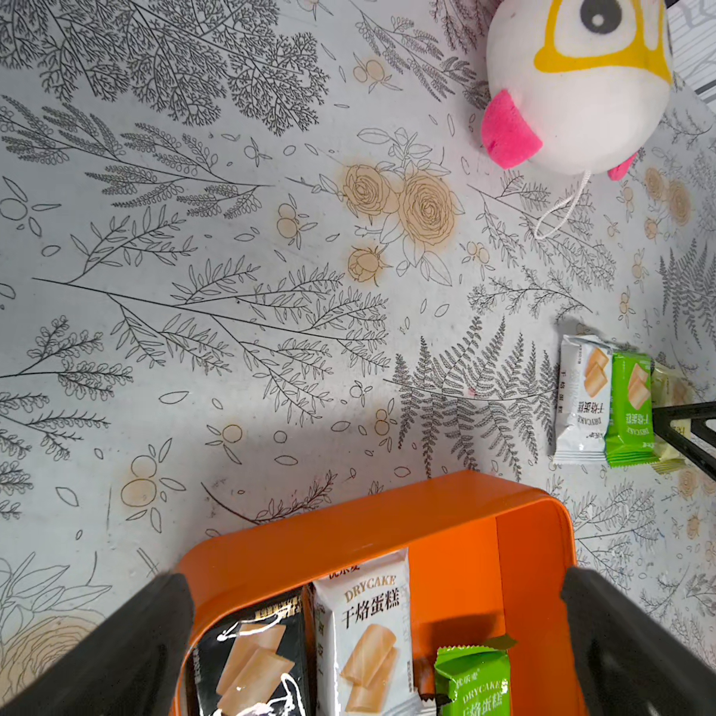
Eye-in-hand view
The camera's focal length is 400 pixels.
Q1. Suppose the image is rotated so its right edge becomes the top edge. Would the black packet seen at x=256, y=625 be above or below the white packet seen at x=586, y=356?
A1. below

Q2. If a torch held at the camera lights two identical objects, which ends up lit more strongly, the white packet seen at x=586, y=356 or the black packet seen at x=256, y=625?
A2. the black packet

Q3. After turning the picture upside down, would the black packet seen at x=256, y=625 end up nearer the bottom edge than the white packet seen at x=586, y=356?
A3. no

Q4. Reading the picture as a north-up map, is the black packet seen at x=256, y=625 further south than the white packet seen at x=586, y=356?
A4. yes

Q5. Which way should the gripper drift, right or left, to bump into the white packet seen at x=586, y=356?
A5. right

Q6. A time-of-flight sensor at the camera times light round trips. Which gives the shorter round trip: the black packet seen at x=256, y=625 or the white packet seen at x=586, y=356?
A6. the black packet

